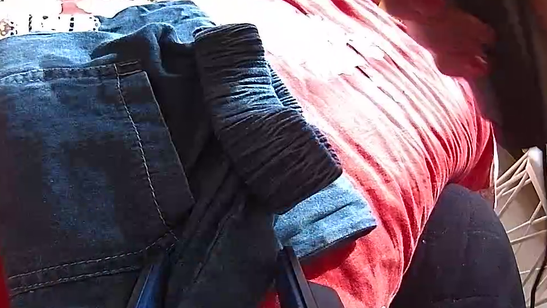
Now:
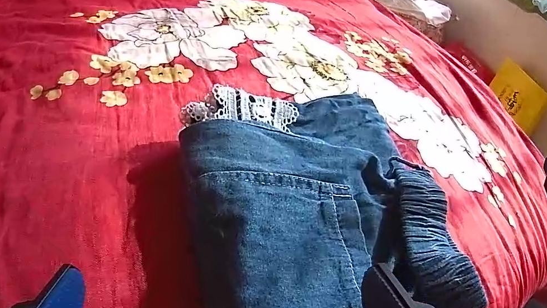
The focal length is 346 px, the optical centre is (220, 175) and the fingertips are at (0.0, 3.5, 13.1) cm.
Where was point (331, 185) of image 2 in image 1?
[114, 65]
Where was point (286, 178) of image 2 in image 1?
[57, 71]
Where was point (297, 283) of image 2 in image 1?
[70, 174]
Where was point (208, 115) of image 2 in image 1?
out of view
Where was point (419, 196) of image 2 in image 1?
[219, 46]
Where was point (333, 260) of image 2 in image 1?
[115, 141]
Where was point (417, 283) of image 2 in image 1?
[229, 154]
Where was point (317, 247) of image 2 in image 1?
[96, 128]
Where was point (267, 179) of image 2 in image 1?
[36, 76]
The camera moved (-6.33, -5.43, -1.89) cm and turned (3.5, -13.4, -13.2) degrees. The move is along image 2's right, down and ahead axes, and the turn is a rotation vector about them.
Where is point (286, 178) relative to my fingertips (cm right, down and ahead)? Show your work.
In image 1: (57, 71)
Lens distortion: too large to triangulate
Estimated depth ≈ 18.2 cm
Right of the camera = (x - centre x) × depth / focal length = (286 - 220) × 18.2 / 346 = 3.5 cm
Down from the camera = (y - centre y) × depth / focal length = (178 - 175) × 18.2 / 346 = 0.2 cm
Offset = (right, down, depth) - fingertips = (3.5, 0.2, 18.2) - (0.0, 3.5, 13.1) = (3.5, -3.3, 5.1) cm
Between the fingers? no
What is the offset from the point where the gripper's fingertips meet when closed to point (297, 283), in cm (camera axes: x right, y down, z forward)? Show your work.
In image 1: (70, 174)
Lens distortion: too large to triangulate
Estimated depth ≈ 14.8 cm
Right of the camera ≈ 3.5 cm
Down from the camera ≈ 4.9 cm
Offset = (right, down, depth) - fingertips = (3.5, 4.9, 14.8) - (0.0, 3.5, 13.1) = (3.5, 1.4, 1.7) cm
Between the fingers? maybe
